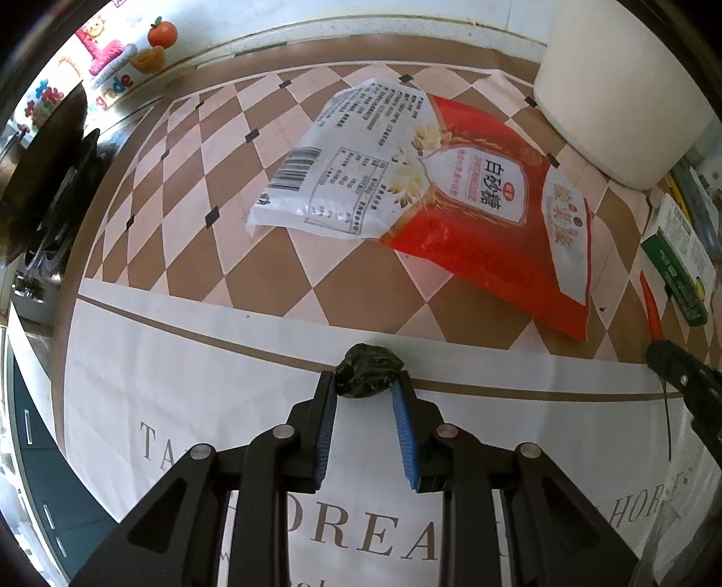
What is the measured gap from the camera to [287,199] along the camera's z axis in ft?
0.43

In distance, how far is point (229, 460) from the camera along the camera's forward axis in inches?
2.50

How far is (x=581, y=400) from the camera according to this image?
0.11 m

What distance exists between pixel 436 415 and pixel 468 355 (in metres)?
0.05

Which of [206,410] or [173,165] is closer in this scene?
[206,410]

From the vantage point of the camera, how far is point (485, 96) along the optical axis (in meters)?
0.17

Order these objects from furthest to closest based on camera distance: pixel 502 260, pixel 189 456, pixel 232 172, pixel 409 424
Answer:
1. pixel 232 172
2. pixel 502 260
3. pixel 409 424
4. pixel 189 456

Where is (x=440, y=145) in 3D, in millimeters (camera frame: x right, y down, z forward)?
(49, -102, 152)

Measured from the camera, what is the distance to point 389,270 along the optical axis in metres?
0.14

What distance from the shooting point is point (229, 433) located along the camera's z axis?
0.407 ft

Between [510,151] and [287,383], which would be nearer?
[287,383]

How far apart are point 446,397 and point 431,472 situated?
0.06m

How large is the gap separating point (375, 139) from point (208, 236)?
4.89 inches

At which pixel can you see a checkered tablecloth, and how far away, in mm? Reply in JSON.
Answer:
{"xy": [190, 190], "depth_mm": 173}

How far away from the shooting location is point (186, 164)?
7.22 inches

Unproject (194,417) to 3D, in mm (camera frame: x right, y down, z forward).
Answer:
(-99, 66, 128)

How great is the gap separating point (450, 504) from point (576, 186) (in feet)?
0.68

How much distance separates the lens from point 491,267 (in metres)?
0.12
